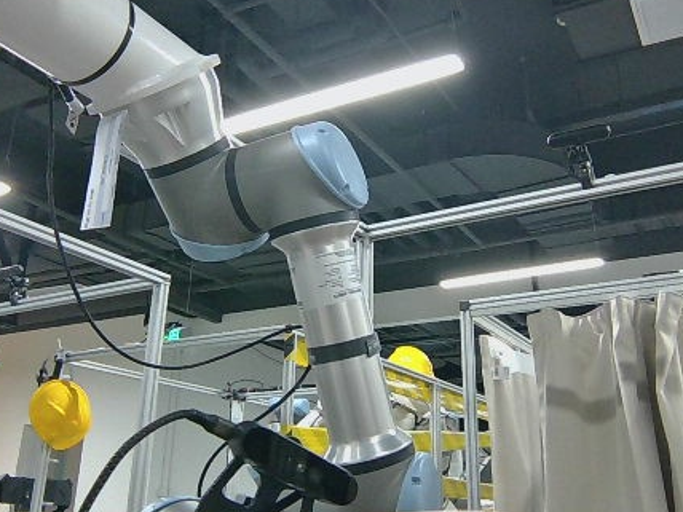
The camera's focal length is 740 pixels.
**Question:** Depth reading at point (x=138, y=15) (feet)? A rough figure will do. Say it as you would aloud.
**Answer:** three feet

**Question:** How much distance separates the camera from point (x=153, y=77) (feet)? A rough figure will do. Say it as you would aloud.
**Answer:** three feet

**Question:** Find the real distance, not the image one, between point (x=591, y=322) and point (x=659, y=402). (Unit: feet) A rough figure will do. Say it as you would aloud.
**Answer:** one foot

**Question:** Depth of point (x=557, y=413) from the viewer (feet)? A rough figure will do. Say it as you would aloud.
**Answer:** six feet

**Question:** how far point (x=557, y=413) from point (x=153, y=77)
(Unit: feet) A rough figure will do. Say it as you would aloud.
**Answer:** five feet

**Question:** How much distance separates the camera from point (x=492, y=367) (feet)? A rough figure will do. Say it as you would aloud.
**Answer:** eight feet

